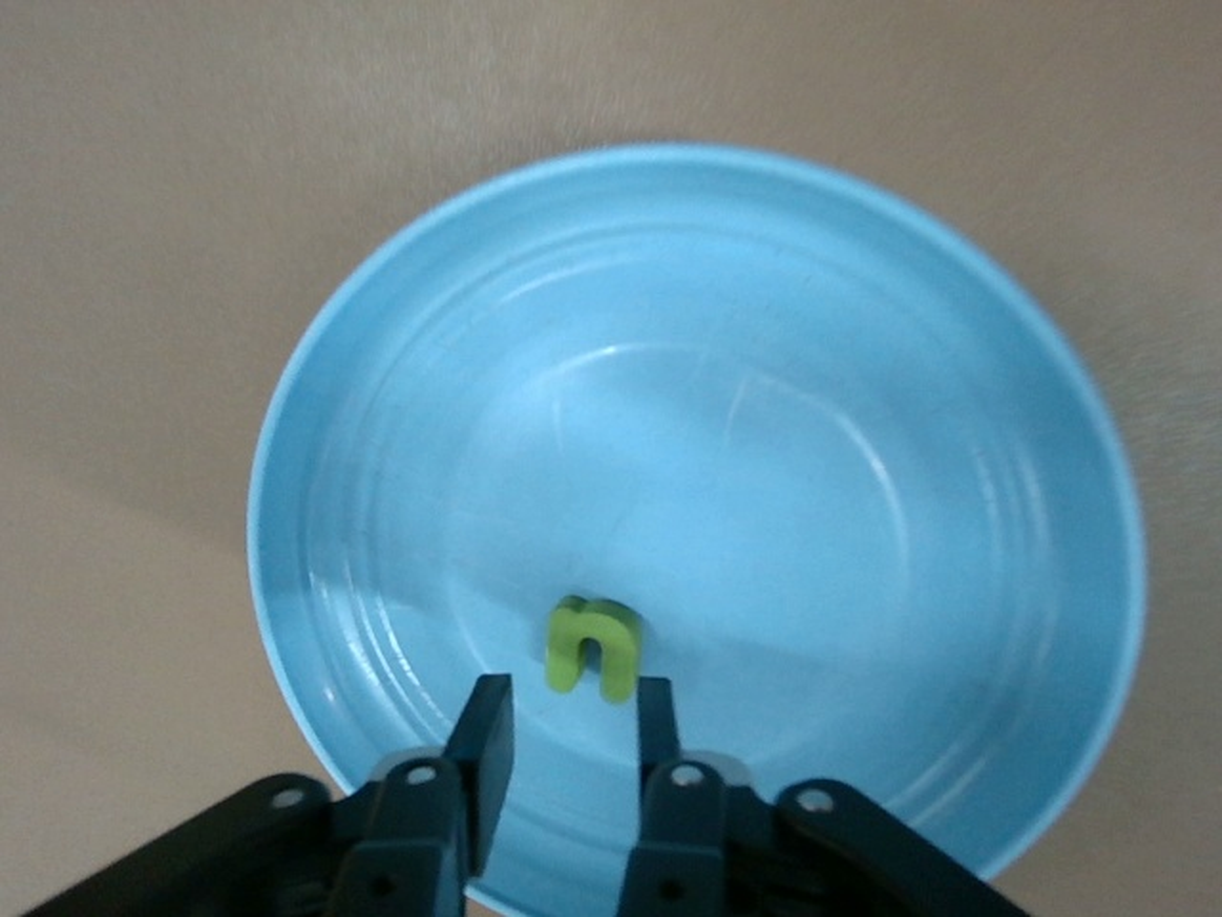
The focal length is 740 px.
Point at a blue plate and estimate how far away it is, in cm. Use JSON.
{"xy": [917, 575], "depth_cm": 17.4}
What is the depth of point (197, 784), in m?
0.24
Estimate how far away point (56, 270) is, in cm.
19.4
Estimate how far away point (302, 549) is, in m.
0.18
